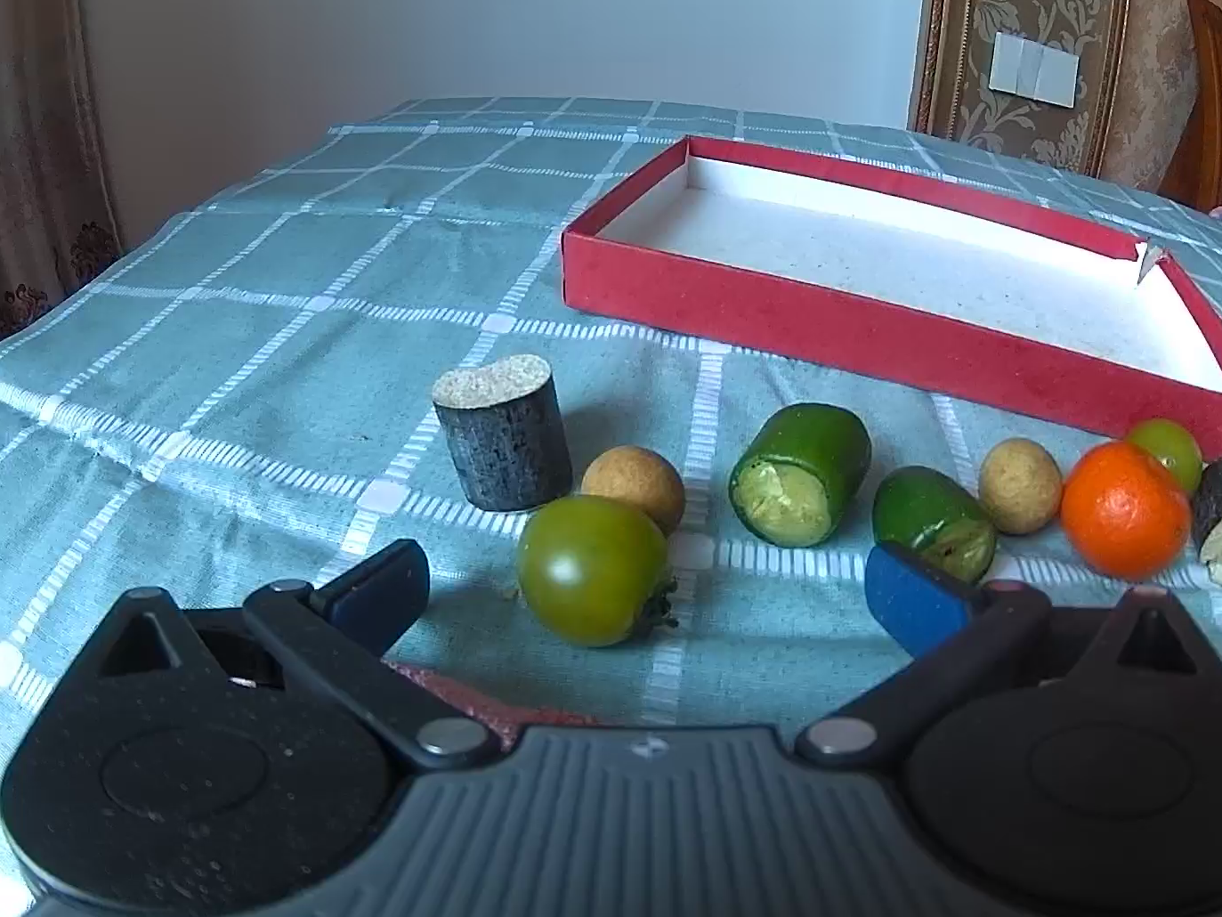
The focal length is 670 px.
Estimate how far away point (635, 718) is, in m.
0.132
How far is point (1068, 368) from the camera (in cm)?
21.0
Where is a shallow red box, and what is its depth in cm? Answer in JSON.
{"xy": [917, 279], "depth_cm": 32.0}
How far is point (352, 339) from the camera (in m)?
0.256
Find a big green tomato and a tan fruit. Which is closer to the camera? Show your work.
Big green tomato: pixel (590, 553), depth ~ 13.6 cm
Tan fruit: pixel (1021, 481), depth ~ 17.0 cm
Comparison: 13.6 < 17.0
Answer: big green tomato
